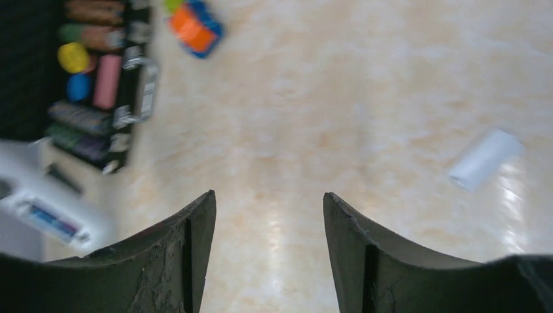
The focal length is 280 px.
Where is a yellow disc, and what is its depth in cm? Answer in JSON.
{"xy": [74, 59], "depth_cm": 51.5}
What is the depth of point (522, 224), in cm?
24.7
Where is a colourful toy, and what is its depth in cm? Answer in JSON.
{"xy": [198, 30], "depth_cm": 36.5}
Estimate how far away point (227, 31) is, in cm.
39.6
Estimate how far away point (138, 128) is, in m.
0.484
